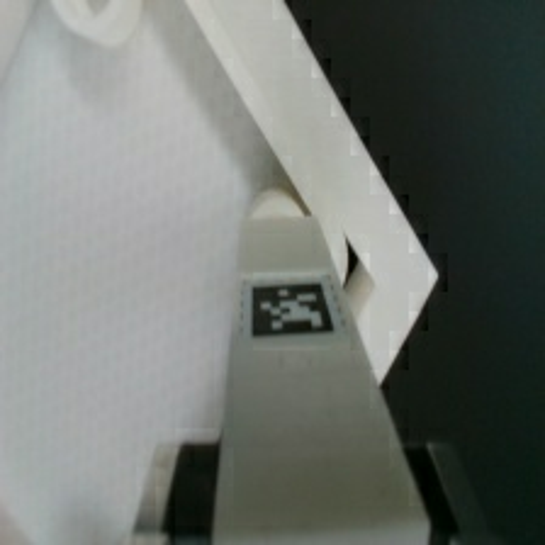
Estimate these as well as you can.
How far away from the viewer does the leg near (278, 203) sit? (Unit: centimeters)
17.4 cm

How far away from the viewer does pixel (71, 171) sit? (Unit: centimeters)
18.0 cm

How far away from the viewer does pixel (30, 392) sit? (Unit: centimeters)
19.2 cm

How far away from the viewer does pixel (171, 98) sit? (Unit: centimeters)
17.8 cm

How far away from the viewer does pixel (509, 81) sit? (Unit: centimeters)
19.0 cm

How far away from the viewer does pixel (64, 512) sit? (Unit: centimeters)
20.1 cm

